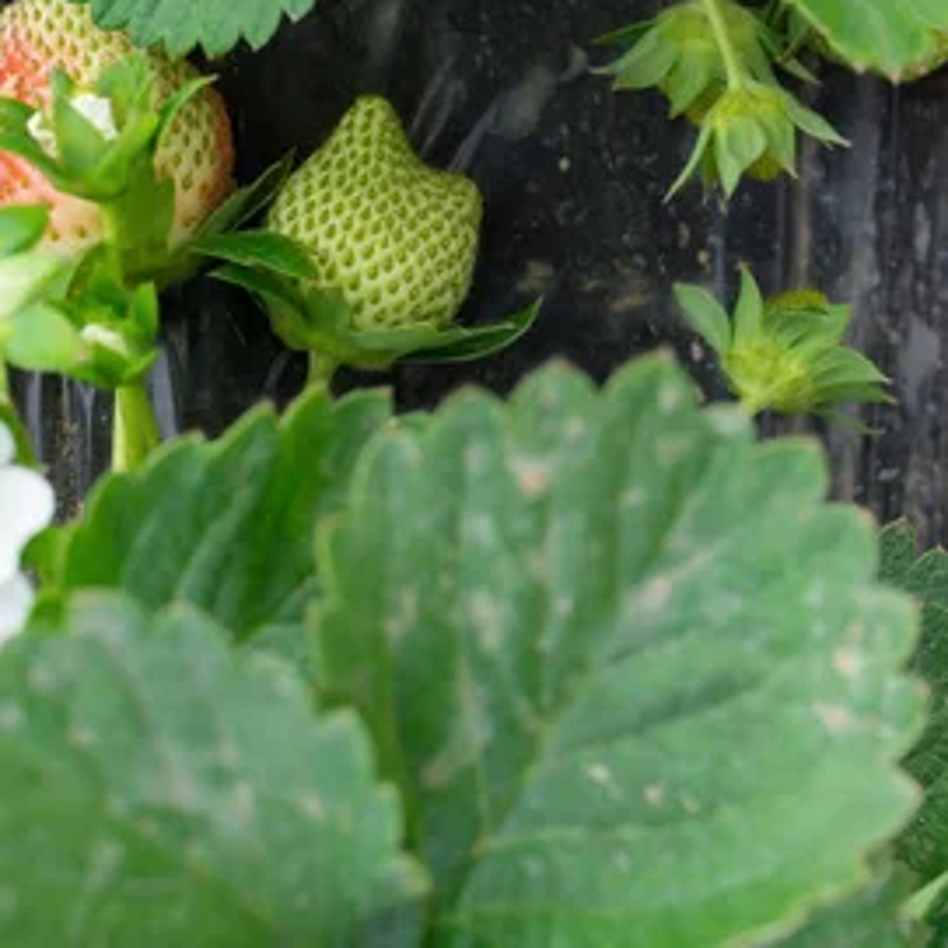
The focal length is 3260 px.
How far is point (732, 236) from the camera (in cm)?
48.3
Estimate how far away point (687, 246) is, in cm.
48.1
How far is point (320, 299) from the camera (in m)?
0.439
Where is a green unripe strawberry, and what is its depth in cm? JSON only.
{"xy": [383, 222], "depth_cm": 44.0}
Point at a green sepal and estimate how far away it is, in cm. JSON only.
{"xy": [334, 316], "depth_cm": 44.0}
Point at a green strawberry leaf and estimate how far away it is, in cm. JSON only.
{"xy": [148, 799], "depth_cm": 31.4}
